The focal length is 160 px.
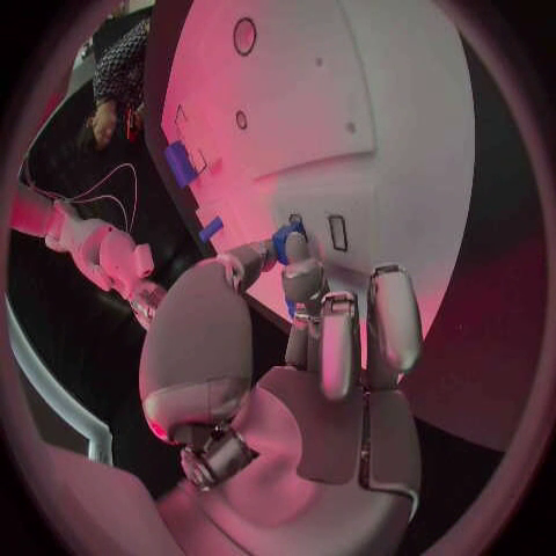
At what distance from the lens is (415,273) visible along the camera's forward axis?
0.081m

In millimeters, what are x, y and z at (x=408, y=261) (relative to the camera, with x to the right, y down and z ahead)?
(82, -9, 80)

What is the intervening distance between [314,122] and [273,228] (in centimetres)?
9.6

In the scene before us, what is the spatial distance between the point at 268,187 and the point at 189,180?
16.8 cm

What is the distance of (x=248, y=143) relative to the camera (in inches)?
4.28

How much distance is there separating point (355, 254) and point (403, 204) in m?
0.044

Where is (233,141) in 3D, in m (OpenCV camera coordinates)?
(-0.041, -0.098, 0.118)

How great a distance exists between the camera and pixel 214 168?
0.582 feet

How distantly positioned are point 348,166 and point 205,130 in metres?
0.153

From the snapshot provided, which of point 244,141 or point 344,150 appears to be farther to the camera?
point 244,141

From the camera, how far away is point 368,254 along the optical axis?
0.315 feet

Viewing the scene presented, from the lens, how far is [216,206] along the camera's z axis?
0.230 metres

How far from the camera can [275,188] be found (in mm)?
128

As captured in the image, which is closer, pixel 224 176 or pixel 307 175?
pixel 307 175

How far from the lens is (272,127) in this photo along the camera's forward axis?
0.286 feet

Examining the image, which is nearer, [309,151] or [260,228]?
[309,151]

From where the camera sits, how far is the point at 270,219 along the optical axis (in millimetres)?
154

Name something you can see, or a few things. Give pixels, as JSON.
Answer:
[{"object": "board", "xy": [348, 104]}]
